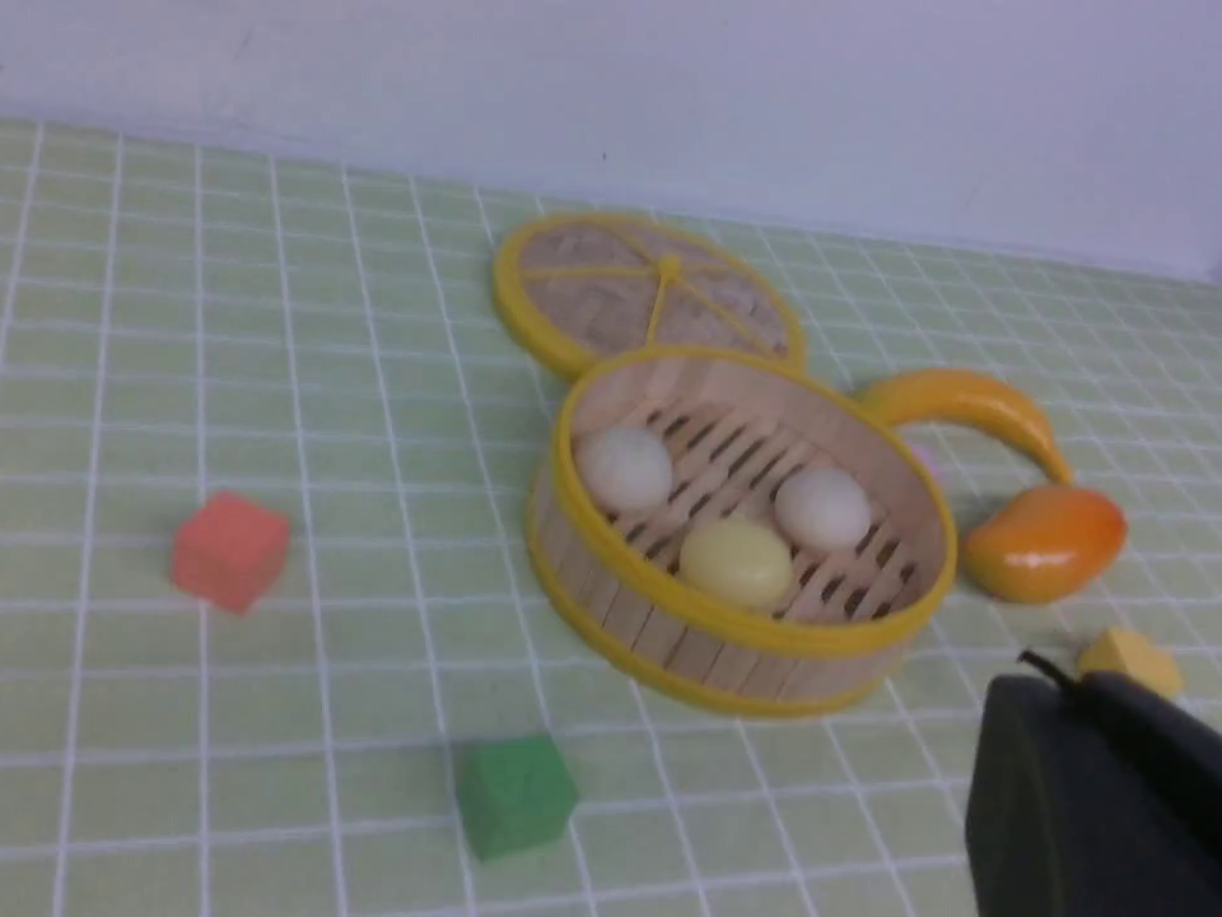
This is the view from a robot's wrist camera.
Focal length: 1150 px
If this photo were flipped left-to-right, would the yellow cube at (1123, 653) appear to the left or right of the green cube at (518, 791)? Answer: left
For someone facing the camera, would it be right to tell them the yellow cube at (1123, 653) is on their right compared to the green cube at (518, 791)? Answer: no
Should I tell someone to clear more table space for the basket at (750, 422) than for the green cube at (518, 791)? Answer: yes
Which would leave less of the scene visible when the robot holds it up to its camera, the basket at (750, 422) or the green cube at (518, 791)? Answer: the basket
